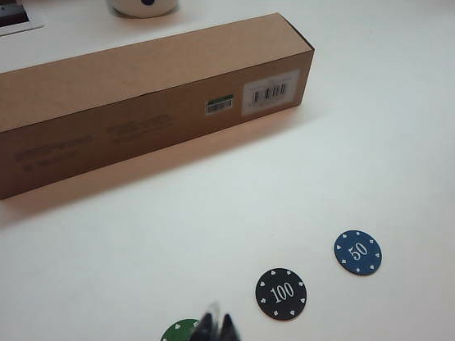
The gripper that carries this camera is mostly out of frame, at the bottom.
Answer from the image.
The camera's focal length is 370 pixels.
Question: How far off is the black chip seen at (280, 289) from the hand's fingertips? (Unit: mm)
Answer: 193 millimetres

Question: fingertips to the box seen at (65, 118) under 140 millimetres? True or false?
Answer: false

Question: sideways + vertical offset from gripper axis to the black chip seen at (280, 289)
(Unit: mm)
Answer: 29 millimetres right and 128 millimetres down

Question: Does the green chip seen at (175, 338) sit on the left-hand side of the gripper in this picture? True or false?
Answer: true

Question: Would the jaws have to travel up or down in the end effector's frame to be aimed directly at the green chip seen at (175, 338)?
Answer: down

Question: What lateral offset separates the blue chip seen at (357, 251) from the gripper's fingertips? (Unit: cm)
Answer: 9.3 centimetres right

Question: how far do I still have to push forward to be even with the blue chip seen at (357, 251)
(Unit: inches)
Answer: 6.9 inches

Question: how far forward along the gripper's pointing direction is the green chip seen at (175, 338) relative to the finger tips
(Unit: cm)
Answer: 10.5 centimetres

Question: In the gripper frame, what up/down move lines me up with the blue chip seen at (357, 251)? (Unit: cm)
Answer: 11.9 centimetres down

